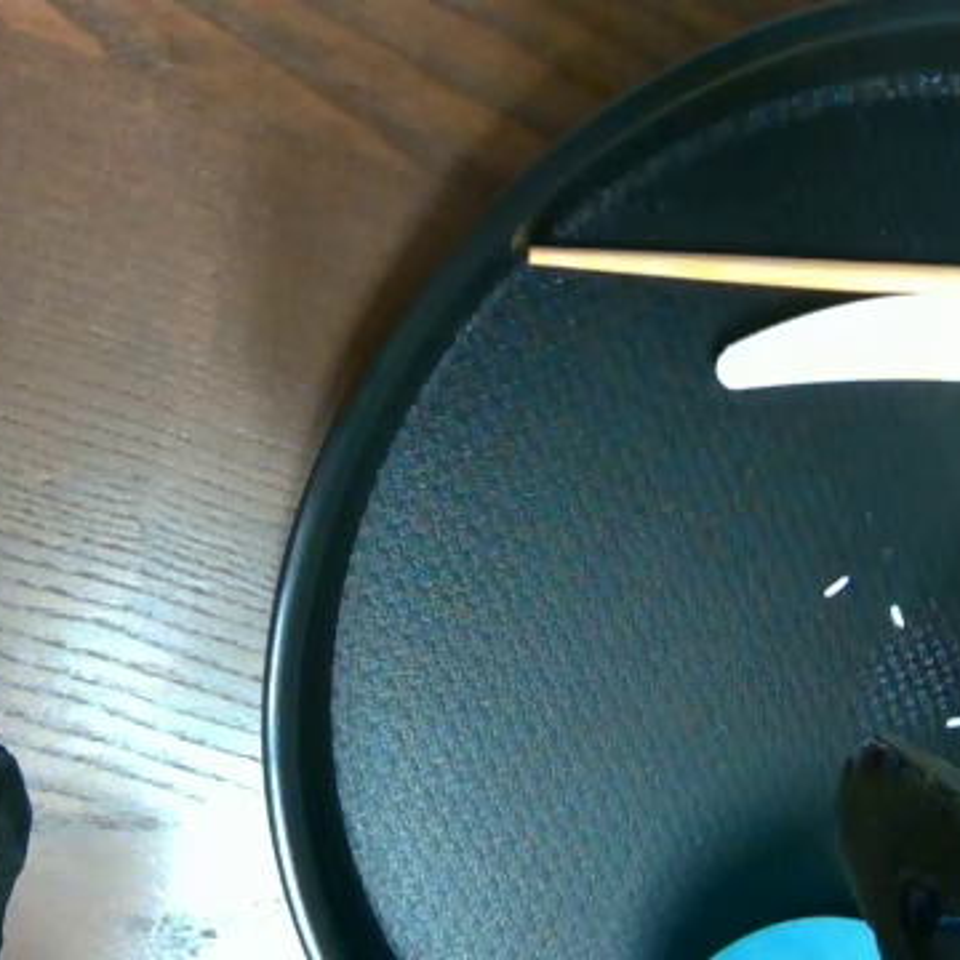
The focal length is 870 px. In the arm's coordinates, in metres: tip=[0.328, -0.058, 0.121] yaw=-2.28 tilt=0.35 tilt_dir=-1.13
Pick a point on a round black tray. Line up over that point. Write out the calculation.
Round black tray: pixel (580, 694)
Spot straight below the gripper: (358, 546)
Gap right in the image: about 0.060 m
Gap up in the image: about -0.042 m
Image right, in the arm's axes = (cos(yaw), sin(yaw)) = (cos(-2.28), sin(-2.28)) = (-0.651, -0.759)
Image up, in the arm's axes = (-sin(yaw), cos(yaw)) = (0.759, -0.651)
Move = gap right * image right + gap up * image up = 0.060 * (-0.651, -0.759) + (-0.042) * (0.759, -0.651) = (-0.071, -0.018) m
Target = tip + move = (0.328, -0.058) + (-0.071, -0.018) = (0.257, -0.076) m
Length of the move = sqrt((-0.071)^2 + (-0.018)^2) = 0.073 m
Lined up before the move (within 0.02 m)? 0.073 >= 0.02, so no
